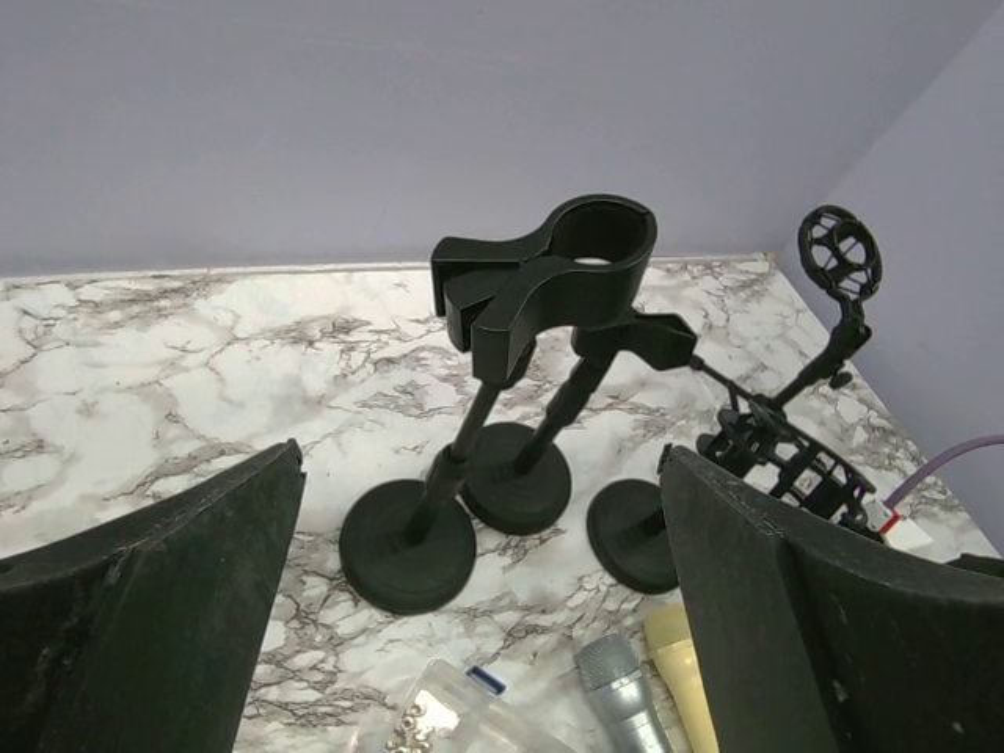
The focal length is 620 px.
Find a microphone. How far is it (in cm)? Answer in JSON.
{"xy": [618, 694], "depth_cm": 44.0}
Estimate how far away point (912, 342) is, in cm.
83.0
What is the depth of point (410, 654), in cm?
44.7
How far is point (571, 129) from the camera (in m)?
0.630
